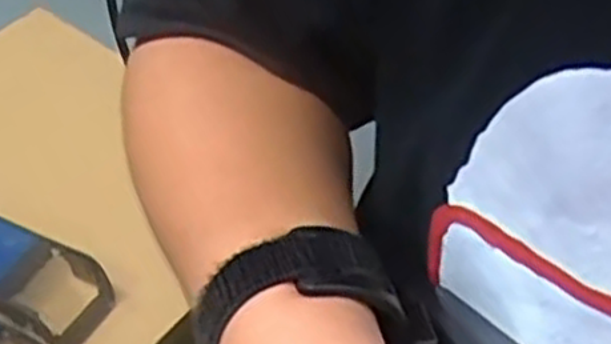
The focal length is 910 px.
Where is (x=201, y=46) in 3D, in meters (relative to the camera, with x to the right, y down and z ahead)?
(-0.042, -0.050, 0.366)

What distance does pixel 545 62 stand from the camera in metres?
0.25

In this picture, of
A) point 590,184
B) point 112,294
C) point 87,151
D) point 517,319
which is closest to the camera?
point 590,184

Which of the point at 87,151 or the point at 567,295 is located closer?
the point at 567,295

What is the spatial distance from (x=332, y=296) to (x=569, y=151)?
0.243 ft

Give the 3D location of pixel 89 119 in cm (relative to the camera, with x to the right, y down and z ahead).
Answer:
(-25.9, -6.4, 108.2)

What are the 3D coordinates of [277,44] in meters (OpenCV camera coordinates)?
(-0.011, -0.048, 0.351)

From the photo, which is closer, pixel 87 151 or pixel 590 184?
pixel 590 184

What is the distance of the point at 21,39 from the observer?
1044mm

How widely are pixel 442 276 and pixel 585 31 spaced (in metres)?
0.11

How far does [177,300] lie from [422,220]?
0.51 metres

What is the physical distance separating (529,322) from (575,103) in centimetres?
7.3

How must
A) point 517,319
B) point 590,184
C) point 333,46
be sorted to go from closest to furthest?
point 590,184, point 517,319, point 333,46

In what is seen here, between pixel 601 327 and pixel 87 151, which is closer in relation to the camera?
pixel 601 327

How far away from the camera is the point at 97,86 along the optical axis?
108.7 centimetres

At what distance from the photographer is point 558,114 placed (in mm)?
253

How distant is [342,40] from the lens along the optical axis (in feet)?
1.08

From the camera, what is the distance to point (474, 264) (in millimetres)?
298

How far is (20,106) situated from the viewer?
1.04 m

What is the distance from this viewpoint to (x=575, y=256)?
0.27 meters

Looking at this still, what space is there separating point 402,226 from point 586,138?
0.10 m

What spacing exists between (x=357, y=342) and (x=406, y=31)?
0.362 feet

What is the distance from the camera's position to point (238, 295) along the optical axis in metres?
0.26
